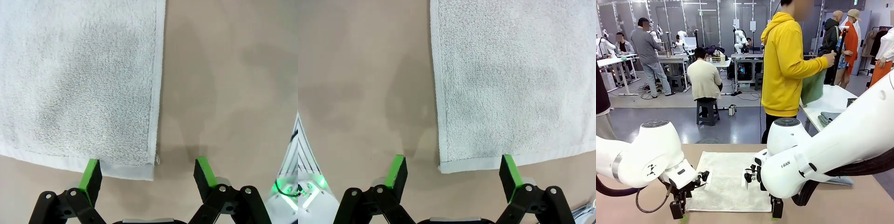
From where the picture was taken, the towel @ (507, 79) is about 132 millimetres away.
Of point (575, 190) and point (394, 171), the camera is closer to point (394, 171).
The distance from the camera to point (582, 89) comes out to 137 millimetres.
Relative to the camera, point (380, 96) sits at a depth of 133 millimetres.
